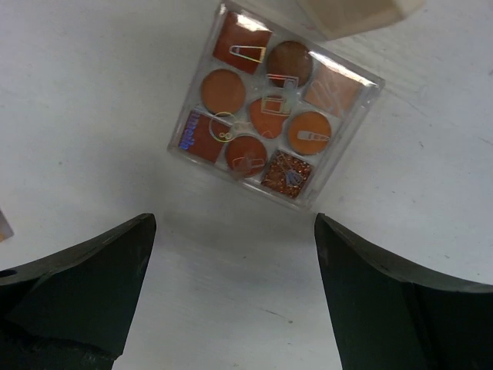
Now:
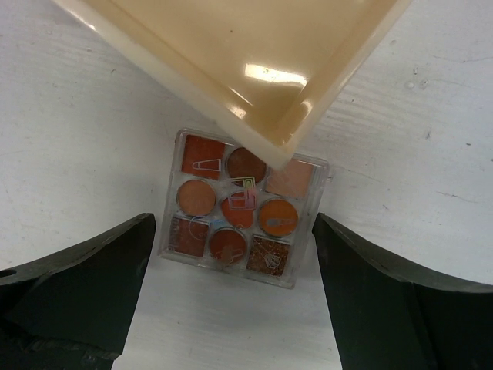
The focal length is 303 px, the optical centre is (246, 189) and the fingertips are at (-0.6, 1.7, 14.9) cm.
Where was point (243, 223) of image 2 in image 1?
[271, 131]
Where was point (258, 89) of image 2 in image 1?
out of view
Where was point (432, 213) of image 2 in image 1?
[466, 160]
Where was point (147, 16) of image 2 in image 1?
out of view
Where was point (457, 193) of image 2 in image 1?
out of view
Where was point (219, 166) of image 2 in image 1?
[261, 57]
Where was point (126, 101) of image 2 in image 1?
out of view
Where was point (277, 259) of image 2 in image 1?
[299, 177]
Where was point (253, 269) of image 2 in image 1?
[268, 186]
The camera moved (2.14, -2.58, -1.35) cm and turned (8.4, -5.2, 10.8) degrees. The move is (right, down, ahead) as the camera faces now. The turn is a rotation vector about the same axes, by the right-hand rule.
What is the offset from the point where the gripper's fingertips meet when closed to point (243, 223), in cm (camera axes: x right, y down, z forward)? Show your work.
Same point in image 1: (271, 131)
Lens distortion: small
Without the rotation = (271, 131) rotated by (-8.4, 5.2, -10.8) degrees = (291, 169)
Parallax in y = 169 - 223 = -54 px
Pixels from centre = 169 - 189 = -20 px
Depth = (focal length * move down - pixels from centre * move ahead) / parallax = (303 * (-2.58) - (-20) * (-1.35)) / (-54) = (-781.74 - 27) / (-54) = -808.74 / (-54) = 15.0 cm
Right of the camera = (x - centre x) * depth / focal length = (243 - 246) * 15.0 / 303 = -0.1 cm
Down from the camera = (y - centre y) * depth / focal length = (223 - 189) * 15.0 / 303 = 1.7 cm
From the fingertips = (right, down, depth) - fingertips = (-0.1, 1.7, 15.0) - (-0.6, 1.7, 14.9) = (0.5, 0.0, 0.1) cm
If I closed now, would that point be between the fingertips? yes
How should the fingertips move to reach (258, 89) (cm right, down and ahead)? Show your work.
Same point in image 1: out of view, so can't triangulate
Estimated depth ≈ 13.7 cm
Right of the camera = (x - centre x) * depth / focal length = (258 - 246) * 13.7 / 303 = 0.5 cm
Down from the camera = (y - centre y) * depth / focal length = (89 - 189) * 13.7 / 303 = -4.5 cm
From the fingertips = (right, down, depth) - fingertips = (0.5, -4.5, 13.7) - (-0.6, 1.7, 14.9) = (1.1, -6.2, -1.2) cm
If I closed now, would that point be between the fingertips? no
